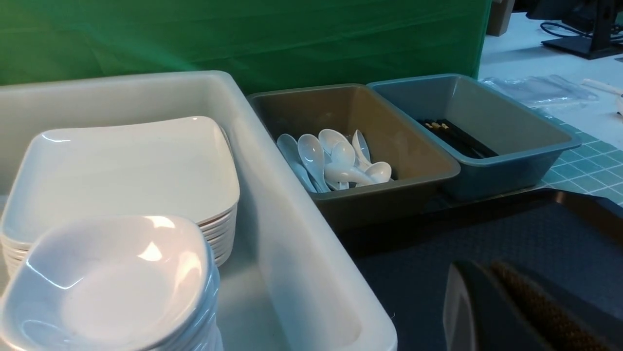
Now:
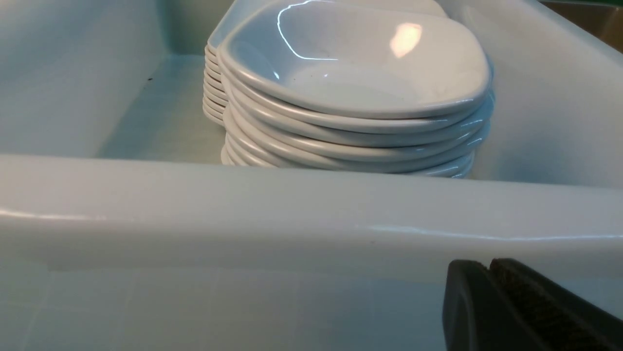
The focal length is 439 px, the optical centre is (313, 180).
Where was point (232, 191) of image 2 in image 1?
out of view
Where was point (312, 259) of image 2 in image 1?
out of view
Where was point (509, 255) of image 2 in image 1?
out of view
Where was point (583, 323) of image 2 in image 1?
on the gripper
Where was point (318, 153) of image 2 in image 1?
out of view
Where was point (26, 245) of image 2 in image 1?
out of view
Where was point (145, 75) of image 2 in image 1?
out of view
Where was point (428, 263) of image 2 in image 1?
out of view
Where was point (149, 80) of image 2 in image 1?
out of view
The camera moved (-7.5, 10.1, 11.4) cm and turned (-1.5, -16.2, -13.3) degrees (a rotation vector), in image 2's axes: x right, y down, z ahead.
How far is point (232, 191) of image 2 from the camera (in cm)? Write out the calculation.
In image 1: out of view, so can't triangulate
Estimated depth ~ 13.6 cm
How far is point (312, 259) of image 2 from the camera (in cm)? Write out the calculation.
In image 1: out of view, so can't triangulate
Estimated depth ~ 13.1 cm
